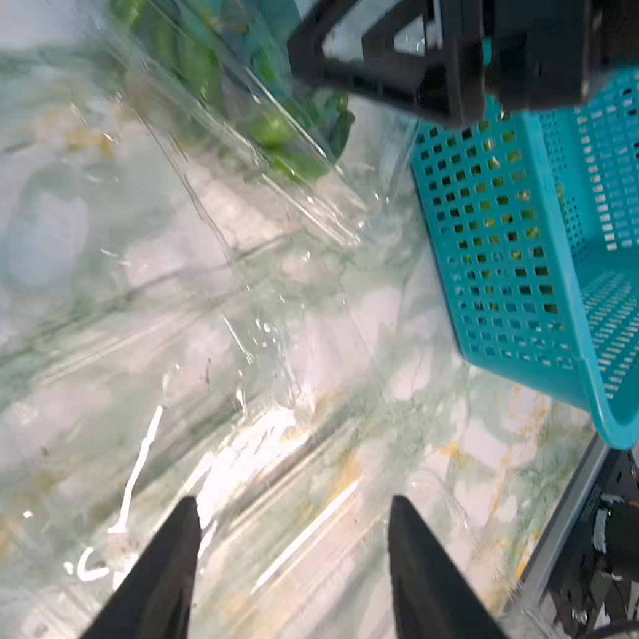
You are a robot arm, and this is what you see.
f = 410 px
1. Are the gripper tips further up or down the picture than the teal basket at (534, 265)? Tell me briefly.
In the picture, the gripper tips appear further down.
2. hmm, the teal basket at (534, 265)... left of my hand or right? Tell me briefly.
Right, that's it.
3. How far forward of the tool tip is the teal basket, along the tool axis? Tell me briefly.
I'd say 6.5 inches.
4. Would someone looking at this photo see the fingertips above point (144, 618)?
Yes.
